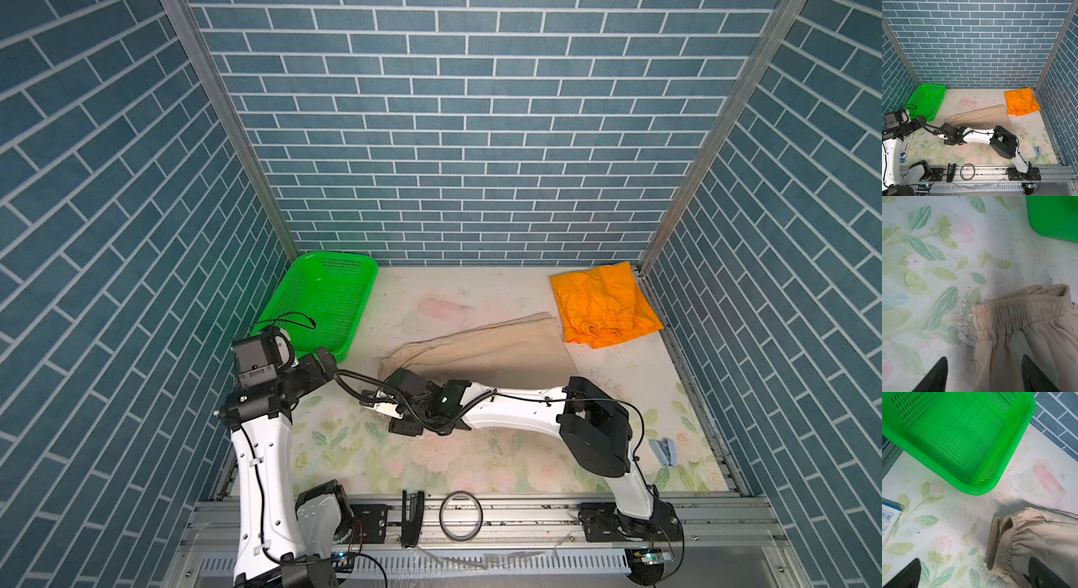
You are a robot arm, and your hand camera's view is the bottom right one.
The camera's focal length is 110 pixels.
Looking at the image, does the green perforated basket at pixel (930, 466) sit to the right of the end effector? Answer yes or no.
No.
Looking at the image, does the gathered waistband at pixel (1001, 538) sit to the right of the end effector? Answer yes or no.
Yes.
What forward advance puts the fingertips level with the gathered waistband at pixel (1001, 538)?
14.1 cm from the fingertips.
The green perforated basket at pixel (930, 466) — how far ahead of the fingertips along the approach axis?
Something like 13.7 cm.
